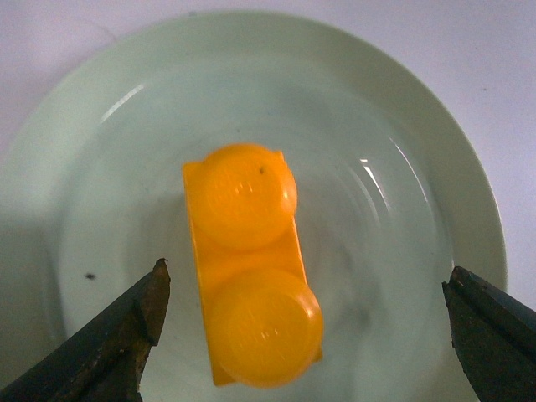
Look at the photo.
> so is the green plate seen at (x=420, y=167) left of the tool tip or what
No
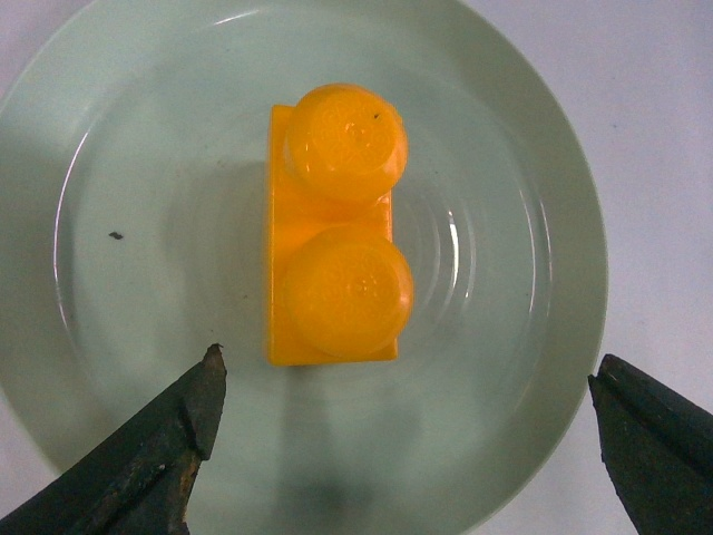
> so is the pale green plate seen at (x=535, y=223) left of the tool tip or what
No
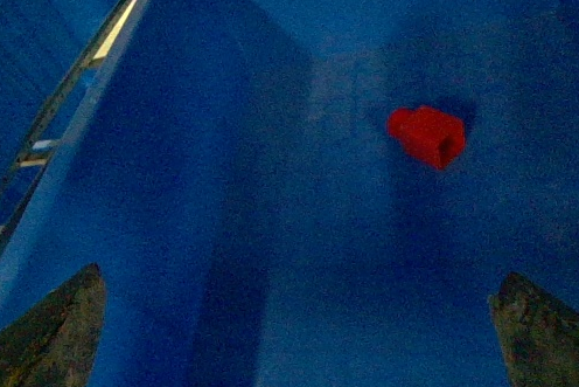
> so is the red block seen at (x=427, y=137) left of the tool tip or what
No
